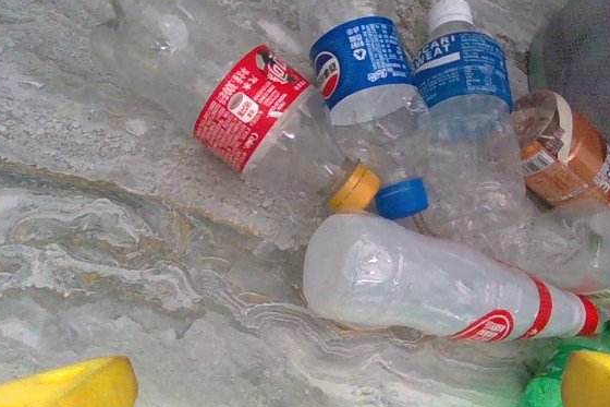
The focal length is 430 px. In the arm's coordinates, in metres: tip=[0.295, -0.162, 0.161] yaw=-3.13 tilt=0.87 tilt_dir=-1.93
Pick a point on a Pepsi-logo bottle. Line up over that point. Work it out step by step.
Pepsi-logo bottle: at (357, 59)
Where the gripper would land: (235, 373)
Offset right in the image ≈ 0.043 m
Offset up in the image ≈ 0.165 m
Image right, in the arm's axes = (cos(yaw), sin(yaw)) = (cos(-3.13), sin(-3.13)) = (-1.000, -0.012)
Image up, in the arm's axes = (-sin(yaw), cos(yaw)) = (0.012, -1.000)
Move = offset right × image right + offset up × image up = 0.043 × (-1.000, -0.012) + 0.165 × (0.012, -1.000) = (-0.041, -0.166) m
New position = tip + move = (0.295, -0.162) + (-0.041, -0.166) = (0.254, -0.328) m
Distance to move = √((-0.041)² + (-0.166)²) = 0.171 m
Lined up before the move (within 0.02 m)? 0.171 ≥ 0.02, so no
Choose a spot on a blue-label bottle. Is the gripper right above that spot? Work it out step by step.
Blue-label bottle: at (461, 64)
Where the gripper would land: (235, 373)
Offset right in the image ≈ 0.110 m
Offset up in the image ≈ 0.177 m
Image right, in the arm's axes = (cos(yaw), sin(yaw)) = (cos(-3.13), sin(-3.13)) = (-1.000, -0.012)
Image up, in the arm's axes = (-sin(yaw), cos(yaw)) = (0.012, -1.000)
Move = offset right × image right + offset up × image up = 0.110 × (-1.000, -0.012) + 0.177 × (0.012, -1.000) = (-0.108, -0.178) m
New position = tip + move = (0.295, -0.162) + (-0.108, -0.178) = (0.187, -0.340) m
Distance to move = √((-0.108)² + (-0.178)²) = 0.208 m
Lined up (within 0.02 m)? 0.208 ≥ 0.02, so no
